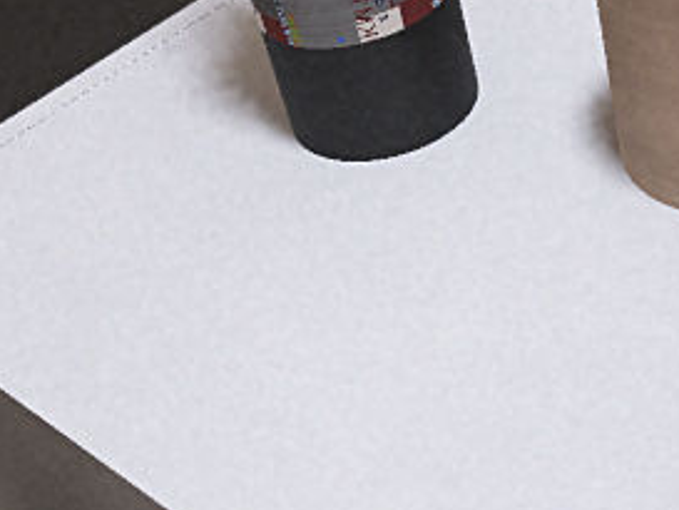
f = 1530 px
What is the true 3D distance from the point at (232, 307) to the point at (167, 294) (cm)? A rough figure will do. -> Approx. 2 cm
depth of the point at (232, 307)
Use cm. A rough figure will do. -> Approx. 42 cm
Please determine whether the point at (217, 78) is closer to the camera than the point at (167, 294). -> No
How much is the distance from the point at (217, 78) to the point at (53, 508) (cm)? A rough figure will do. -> Approx. 15 cm
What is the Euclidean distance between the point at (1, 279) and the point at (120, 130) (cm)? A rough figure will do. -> Approx. 7 cm
